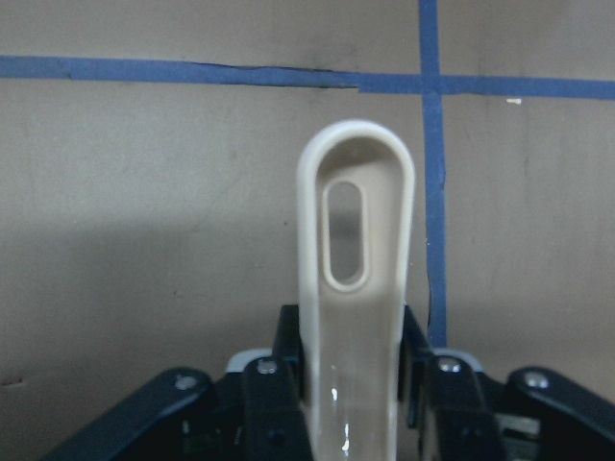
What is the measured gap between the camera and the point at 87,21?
21.3cm

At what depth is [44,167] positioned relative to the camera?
205 mm

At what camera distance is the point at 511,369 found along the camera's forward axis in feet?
0.72

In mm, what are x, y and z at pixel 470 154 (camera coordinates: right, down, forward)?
(81, -38, 226)

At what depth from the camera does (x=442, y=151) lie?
0.22m

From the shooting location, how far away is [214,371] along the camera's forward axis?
206 mm

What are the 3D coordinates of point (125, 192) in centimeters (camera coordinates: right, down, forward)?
(-8.7, -1.7, 20.8)

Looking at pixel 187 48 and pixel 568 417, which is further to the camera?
pixel 187 48

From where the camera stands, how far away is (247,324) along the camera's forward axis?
0.686 ft

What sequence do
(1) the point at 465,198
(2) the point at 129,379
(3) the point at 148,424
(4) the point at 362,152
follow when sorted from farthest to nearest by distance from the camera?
1. (1) the point at 465,198
2. (2) the point at 129,379
3. (4) the point at 362,152
4. (3) the point at 148,424

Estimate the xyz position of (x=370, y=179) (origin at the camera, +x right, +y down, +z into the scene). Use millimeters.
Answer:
(19, -16, 143)

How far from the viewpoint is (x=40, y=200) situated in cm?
20.4

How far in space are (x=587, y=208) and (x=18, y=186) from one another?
0.28 m

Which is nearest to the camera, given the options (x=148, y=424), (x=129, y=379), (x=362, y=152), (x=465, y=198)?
(x=148, y=424)

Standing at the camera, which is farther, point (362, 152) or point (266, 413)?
point (362, 152)

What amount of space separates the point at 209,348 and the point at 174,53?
0.14 m

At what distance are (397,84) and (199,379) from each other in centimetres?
17.7

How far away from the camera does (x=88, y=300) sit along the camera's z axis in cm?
20.2

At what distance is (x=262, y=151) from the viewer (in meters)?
0.22

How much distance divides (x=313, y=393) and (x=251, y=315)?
82 mm

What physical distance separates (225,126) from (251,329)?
98 millimetres

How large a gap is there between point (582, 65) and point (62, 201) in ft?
0.89
